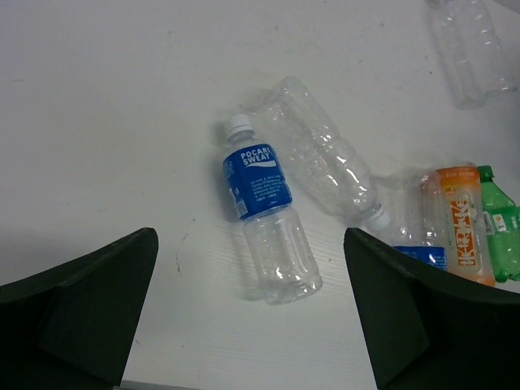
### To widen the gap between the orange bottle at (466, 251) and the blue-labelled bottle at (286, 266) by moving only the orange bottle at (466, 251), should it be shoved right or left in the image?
right

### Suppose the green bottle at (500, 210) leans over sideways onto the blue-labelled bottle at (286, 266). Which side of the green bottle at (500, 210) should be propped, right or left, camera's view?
left

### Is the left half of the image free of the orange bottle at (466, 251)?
yes

